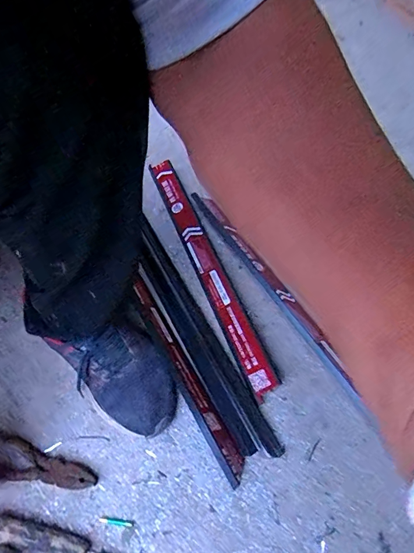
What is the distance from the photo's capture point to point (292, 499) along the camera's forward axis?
47.8 centimetres

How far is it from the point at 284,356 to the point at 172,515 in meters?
0.266

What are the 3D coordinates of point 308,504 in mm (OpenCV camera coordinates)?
(129, 288, 475)

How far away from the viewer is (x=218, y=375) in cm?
56.0

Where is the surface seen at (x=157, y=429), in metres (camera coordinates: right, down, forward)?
(-0.065, 0.203, 0.502)

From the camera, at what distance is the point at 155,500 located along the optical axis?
18.78 inches

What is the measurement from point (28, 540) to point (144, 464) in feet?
0.485

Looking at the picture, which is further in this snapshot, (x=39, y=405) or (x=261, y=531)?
(x=39, y=405)

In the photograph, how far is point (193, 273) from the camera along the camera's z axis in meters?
0.665

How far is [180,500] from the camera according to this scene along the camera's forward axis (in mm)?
478

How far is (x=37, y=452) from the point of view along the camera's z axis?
505mm

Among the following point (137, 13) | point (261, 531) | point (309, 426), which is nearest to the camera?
point (137, 13)

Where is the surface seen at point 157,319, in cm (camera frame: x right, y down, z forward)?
(-7.8, 6.9, 60.6)

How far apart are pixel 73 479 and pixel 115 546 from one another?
0.302 feet

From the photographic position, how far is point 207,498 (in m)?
0.478

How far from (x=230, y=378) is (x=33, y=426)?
0.921 feet

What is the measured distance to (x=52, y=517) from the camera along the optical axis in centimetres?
46.7

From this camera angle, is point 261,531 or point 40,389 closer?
point 261,531

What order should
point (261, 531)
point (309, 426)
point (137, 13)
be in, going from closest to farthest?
point (137, 13) → point (261, 531) → point (309, 426)

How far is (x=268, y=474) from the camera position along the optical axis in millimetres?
492

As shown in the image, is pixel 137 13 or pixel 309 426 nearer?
pixel 137 13

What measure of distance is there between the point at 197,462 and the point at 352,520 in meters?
0.204

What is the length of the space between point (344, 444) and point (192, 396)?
0.710ft
